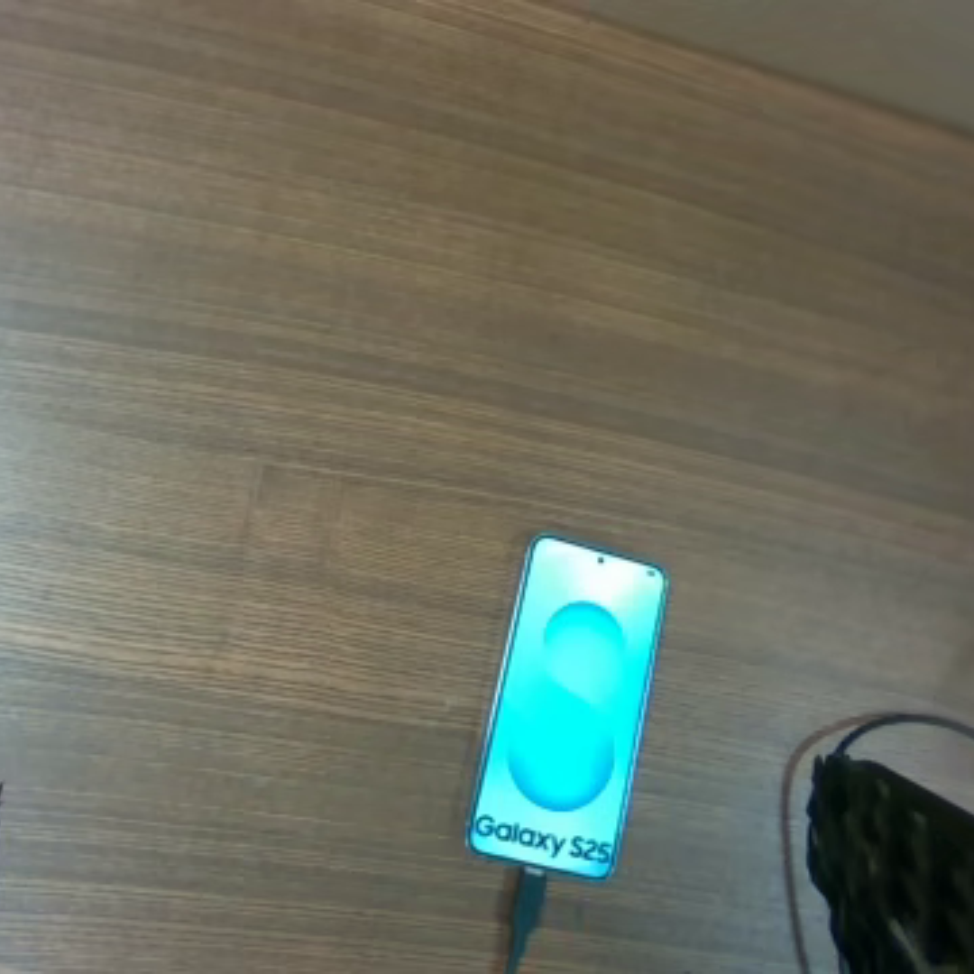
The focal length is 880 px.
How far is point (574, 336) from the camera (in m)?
0.447
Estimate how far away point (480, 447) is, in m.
0.426
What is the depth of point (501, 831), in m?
0.389
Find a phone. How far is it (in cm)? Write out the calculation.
Location: (588, 610)
Endpoints: (538, 866), (598, 549)
Size in pixels = √((598 - 538)² + (866 - 549)²) = 323 px
True size ≈ 14.5 cm
Depth = focal length × true size / size in pixels = 880 × 14.5 / 323 = 39.5 cm
